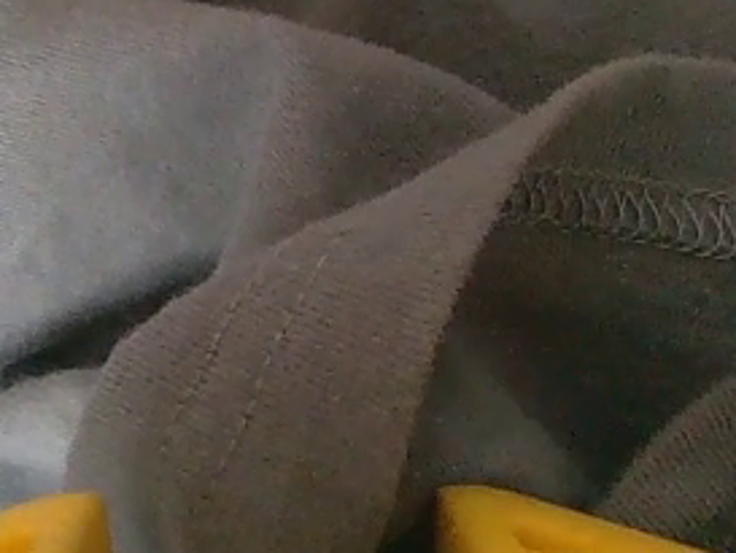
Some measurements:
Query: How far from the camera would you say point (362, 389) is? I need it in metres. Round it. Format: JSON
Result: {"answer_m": 0.10}
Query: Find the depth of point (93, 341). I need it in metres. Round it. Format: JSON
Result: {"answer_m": 0.15}
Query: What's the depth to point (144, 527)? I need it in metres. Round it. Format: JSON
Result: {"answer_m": 0.10}
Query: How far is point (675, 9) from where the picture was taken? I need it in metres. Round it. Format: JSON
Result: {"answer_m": 0.14}
